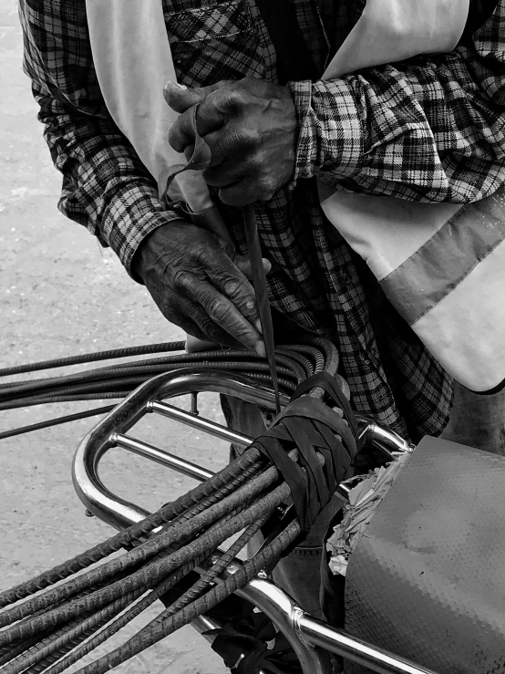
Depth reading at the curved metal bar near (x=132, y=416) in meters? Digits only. 1.51
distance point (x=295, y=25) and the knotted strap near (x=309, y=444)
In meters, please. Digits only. 0.47
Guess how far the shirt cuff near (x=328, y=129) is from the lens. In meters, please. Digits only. 1.37
